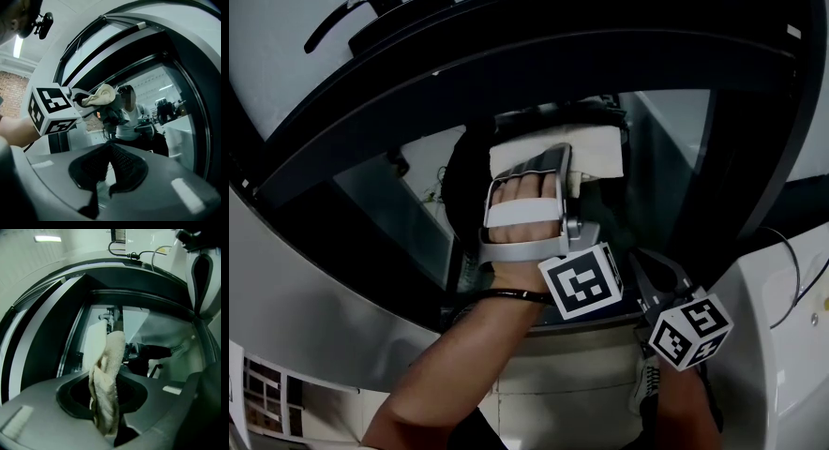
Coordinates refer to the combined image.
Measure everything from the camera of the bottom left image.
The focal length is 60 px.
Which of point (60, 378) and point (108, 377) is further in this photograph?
point (108, 377)

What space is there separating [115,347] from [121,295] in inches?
11.42

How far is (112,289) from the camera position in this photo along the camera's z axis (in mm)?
254

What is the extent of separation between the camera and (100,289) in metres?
0.250

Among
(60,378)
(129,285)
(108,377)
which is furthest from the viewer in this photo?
(129,285)

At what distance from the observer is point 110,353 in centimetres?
8.6

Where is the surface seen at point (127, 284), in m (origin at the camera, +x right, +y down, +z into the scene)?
(0.082, -0.233, 0.228)

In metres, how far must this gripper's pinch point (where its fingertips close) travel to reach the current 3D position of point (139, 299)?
0.343

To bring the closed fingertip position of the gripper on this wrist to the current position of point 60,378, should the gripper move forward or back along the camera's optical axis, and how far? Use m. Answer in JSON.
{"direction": "back", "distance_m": 0.062}

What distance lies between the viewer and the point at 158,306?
0.306m

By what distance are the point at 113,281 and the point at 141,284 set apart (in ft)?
0.392

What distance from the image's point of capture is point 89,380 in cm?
7.1

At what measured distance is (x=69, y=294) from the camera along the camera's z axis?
0.127 metres

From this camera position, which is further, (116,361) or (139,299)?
(139,299)

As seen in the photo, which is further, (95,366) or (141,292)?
(141,292)

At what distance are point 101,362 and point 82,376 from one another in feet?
0.093

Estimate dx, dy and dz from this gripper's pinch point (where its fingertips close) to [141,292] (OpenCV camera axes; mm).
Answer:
(156, -266, 144)

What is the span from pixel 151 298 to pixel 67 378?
1.358 ft

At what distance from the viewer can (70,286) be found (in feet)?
0.409

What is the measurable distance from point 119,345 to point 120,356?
0.053 ft

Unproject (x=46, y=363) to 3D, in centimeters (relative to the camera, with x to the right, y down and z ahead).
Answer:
(-12.0, 4.8, 8.6)

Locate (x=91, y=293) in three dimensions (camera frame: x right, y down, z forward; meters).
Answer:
(-0.081, -0.215, 0.254)

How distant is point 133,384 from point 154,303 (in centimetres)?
39.5

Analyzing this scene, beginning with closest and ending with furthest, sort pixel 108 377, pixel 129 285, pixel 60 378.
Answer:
pixel 60 378
pixel 108 377
pixel 129 285

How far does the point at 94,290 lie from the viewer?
0.249 m

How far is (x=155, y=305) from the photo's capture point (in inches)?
11.98
